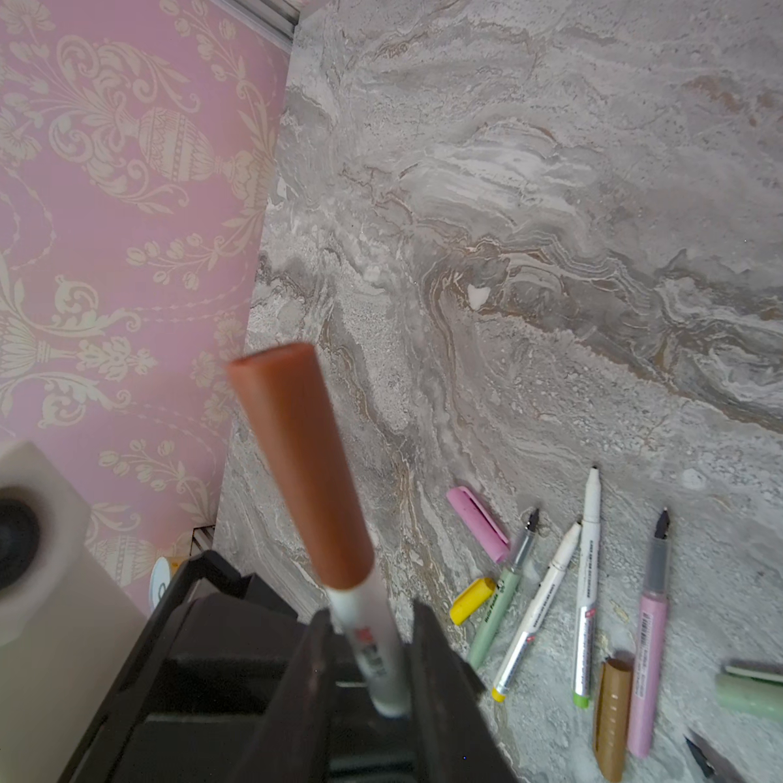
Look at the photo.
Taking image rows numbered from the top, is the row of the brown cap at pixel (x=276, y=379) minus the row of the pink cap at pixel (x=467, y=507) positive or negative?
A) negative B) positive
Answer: A
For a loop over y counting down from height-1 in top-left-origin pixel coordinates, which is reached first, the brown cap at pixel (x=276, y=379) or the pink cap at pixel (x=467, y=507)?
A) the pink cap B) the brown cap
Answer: A
